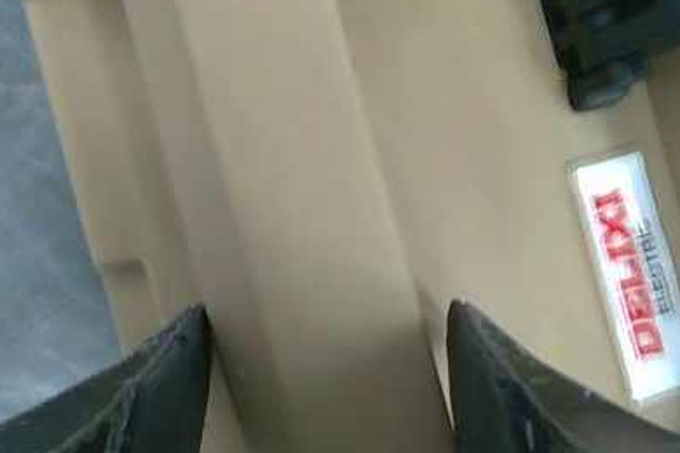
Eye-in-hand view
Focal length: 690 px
[INFO] the lid at column 293, row 166 lateral position vs fingertips: 0.6 cm to the left.
[INFO] camera depth of the lid at column 293, row 166: 12.9 cm.
